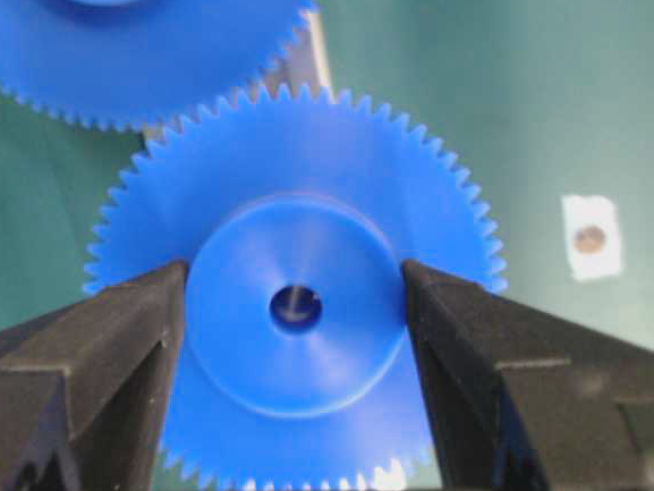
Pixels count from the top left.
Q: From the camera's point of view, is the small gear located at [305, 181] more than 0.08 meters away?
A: yes
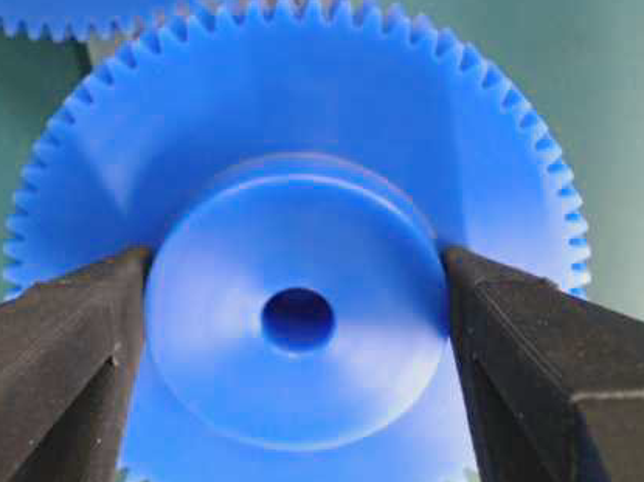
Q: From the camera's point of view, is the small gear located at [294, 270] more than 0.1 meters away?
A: yes
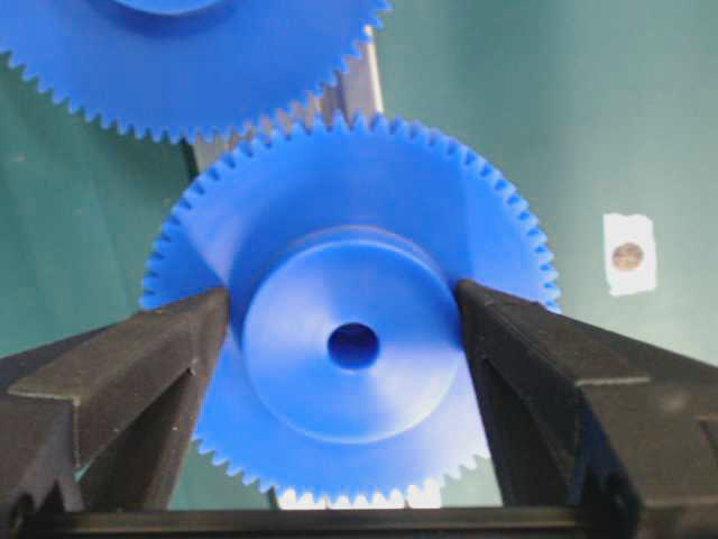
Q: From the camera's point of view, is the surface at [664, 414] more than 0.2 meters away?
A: no
